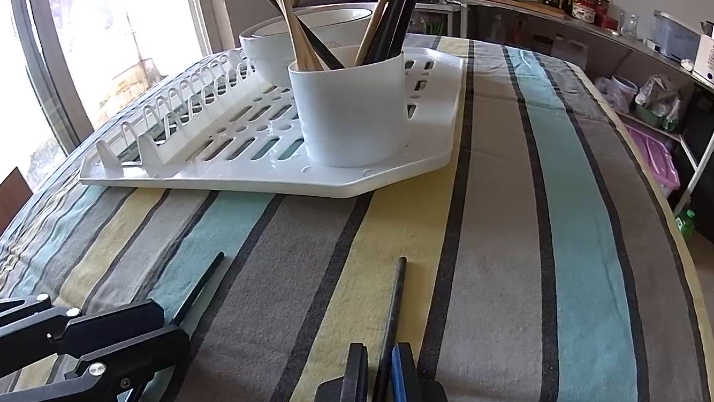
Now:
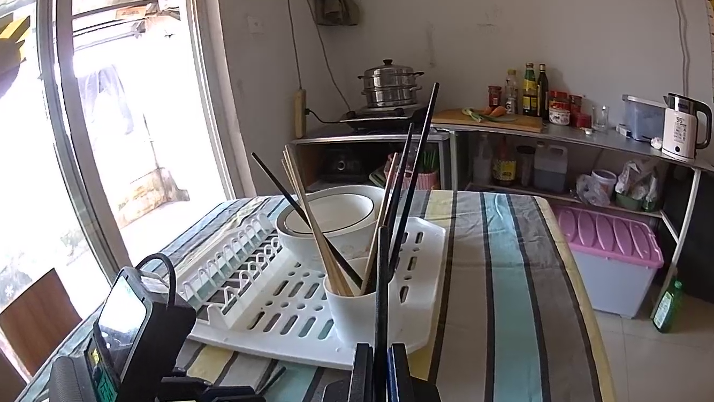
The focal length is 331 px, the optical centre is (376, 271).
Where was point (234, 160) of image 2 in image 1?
[217, 32]
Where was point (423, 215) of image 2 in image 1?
[433, 49]
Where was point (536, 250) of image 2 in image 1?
[577, 101]
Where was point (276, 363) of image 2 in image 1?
[216, 196]
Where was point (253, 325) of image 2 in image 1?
[195, 155]
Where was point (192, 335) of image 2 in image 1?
[118, 180]
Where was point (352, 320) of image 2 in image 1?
[330, 112]
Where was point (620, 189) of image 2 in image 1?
[640, 101]
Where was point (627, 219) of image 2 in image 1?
[644, 133]
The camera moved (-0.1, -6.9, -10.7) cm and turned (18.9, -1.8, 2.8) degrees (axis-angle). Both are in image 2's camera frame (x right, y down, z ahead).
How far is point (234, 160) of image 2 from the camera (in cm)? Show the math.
Same point in image 1: (217, 32)
Lens distortion: too large to triangulate
Depth by eye ≈ 126.8 cm
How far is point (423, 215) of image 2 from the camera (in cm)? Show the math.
Same point in image 1: (433, 49)
Lens distortion: too large to triangulate
Depth by eye ≈ 54.7 cm
